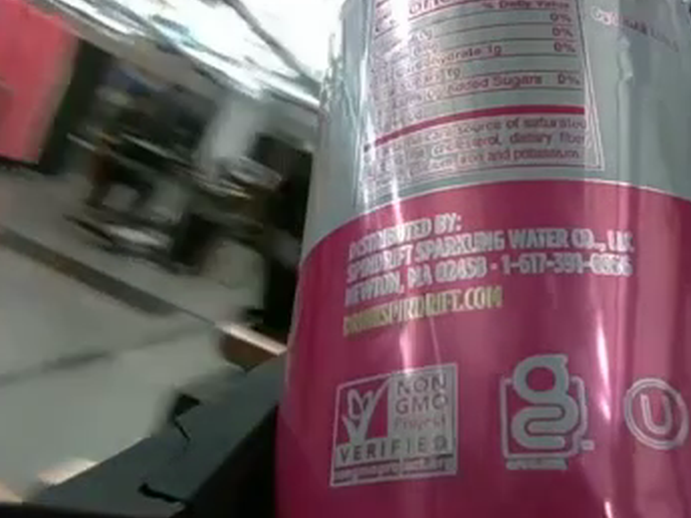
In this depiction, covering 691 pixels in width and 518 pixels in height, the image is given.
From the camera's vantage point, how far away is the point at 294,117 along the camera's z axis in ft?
17.443

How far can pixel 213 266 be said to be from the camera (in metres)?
5.680

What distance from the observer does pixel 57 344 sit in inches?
140.35

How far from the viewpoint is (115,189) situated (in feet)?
18.396

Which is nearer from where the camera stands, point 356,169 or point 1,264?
point 356,169

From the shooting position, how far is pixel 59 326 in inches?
148.88

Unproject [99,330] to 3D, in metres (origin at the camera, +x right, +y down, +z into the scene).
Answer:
(-1.360, 0.401, 3.952)

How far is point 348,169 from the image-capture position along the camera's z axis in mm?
87

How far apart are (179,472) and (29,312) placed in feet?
13.435

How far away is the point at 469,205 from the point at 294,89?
17.487ft

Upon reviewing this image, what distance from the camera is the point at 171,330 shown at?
442.4 centimetres

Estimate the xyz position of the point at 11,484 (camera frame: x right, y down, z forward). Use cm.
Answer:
(-106.7, 73.4, 231.5)

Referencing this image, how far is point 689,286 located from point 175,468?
0.057m

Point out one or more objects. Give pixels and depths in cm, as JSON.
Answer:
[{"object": "can", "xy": [515, 294], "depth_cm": 6.7}]

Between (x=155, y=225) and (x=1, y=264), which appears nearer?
(x=1, y=264)

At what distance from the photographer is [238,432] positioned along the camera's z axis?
2.97 inches

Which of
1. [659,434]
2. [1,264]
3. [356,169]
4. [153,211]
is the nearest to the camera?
[659,434]

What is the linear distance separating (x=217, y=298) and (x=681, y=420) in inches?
219.79
